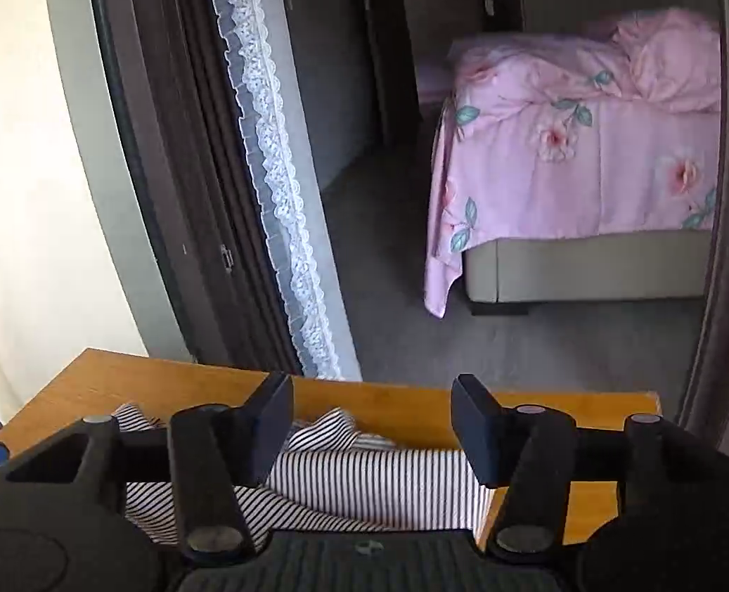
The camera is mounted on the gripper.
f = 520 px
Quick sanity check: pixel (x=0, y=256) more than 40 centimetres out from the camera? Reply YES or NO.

YES

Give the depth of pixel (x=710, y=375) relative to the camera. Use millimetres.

It's 641 millimetres away.

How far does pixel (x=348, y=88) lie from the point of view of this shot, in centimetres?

Somewhere near 276.7 centimetres.

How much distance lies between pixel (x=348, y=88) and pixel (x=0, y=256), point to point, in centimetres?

About 239.7 centimetres apart.

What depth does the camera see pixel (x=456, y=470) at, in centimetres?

Close to 28.2 centimetres.

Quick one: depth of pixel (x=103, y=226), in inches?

23.9 inches, roughly.

